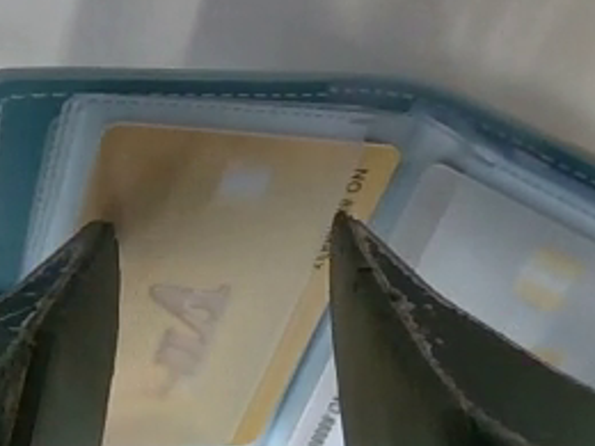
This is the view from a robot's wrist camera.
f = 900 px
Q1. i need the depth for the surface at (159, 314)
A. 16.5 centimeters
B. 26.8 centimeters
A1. A

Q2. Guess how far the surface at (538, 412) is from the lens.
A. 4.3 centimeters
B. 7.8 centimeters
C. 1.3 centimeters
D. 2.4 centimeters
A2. B

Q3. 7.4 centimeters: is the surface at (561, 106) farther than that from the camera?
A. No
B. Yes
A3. B

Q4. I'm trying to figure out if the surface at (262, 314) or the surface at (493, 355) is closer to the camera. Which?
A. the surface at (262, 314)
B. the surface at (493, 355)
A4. B

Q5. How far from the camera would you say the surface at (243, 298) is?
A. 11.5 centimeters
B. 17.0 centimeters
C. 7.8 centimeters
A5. B

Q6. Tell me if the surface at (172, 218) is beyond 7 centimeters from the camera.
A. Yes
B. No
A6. A

